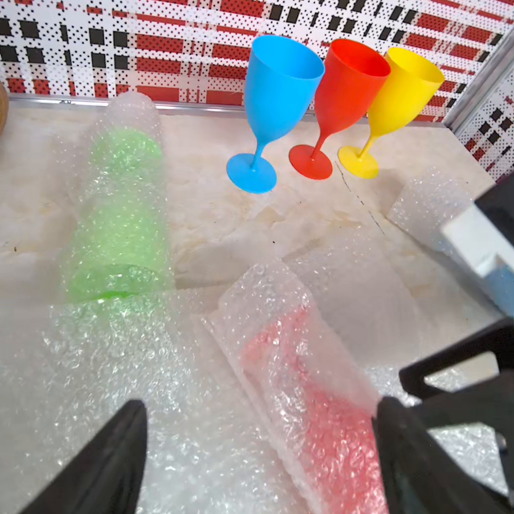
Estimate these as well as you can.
how far left-right is the bubble wrap at 62,345 relative to the hand
Use mm. -> 125 mm to the left
how far ahead along the gripper direction is the bubble wrap at 62,345
Use mm. -> 96 mm
